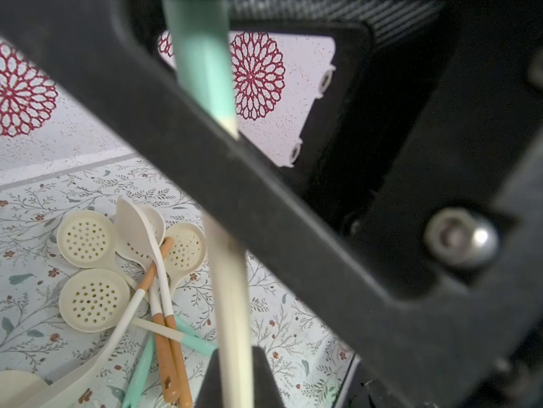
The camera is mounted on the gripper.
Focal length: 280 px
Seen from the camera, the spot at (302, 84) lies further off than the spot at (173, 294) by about 0.18 metres.
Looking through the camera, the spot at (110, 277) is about 0.46 metres away.
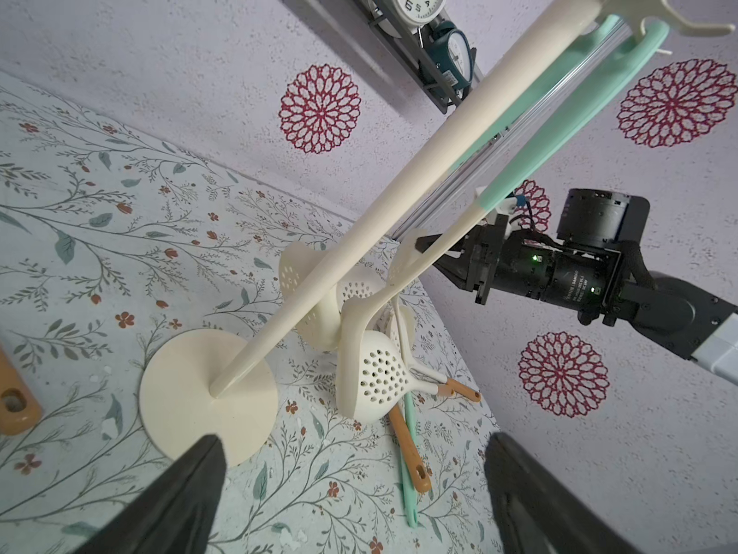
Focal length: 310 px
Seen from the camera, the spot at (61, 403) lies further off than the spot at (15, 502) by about 0.04 metres.
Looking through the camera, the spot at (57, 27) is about 0.38 metres away.
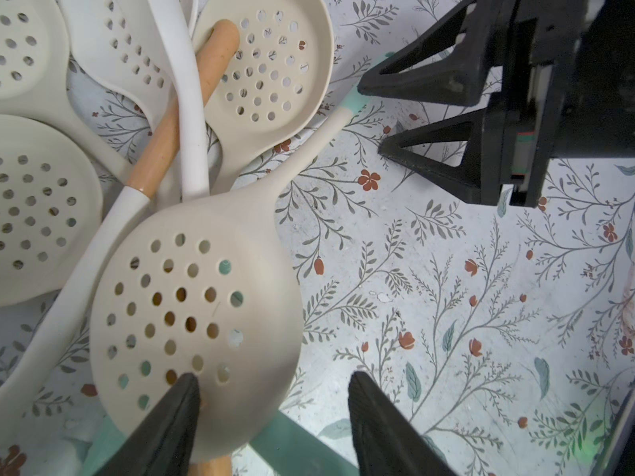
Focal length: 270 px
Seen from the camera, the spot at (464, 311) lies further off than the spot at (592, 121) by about 0.09 metres.
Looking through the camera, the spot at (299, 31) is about 0.17 metres away.
